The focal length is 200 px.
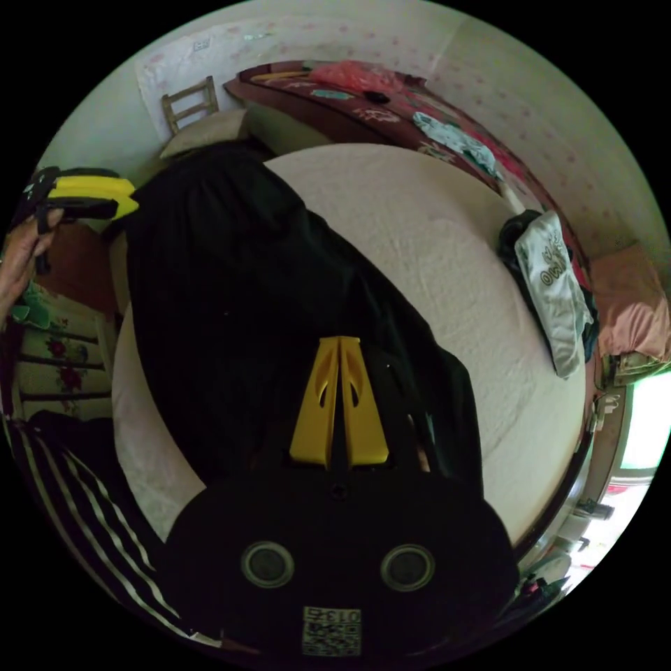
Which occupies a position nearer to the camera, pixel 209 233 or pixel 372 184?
pixel 209 233

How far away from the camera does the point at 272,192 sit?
0.185 m

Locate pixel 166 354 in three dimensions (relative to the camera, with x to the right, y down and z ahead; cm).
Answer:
(-16.6, 1.2, 14.6)

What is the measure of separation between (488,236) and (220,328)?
40.6 centimetres

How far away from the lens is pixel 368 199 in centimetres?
21.1

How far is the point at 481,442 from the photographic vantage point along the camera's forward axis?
0.194m

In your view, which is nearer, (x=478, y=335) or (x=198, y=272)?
(x=198, y=272)

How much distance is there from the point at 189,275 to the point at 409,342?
233 millimetres

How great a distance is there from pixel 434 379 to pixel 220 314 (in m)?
0.216

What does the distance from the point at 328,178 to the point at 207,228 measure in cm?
16.6

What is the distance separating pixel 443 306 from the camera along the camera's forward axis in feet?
0.678

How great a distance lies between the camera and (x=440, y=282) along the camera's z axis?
0.211 m

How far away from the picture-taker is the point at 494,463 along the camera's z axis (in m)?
0.194

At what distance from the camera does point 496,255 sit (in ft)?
0.790

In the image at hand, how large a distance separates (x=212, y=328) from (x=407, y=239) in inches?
9.28

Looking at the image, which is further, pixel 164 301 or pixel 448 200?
pixel 448 200

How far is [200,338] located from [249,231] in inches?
4.68

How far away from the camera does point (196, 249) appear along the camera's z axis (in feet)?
0.525

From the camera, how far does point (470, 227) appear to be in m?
0.238

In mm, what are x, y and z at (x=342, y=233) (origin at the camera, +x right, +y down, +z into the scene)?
(5, -119, 198)

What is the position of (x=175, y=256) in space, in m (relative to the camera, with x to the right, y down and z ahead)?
(-0.173, -0.090, 0.154)
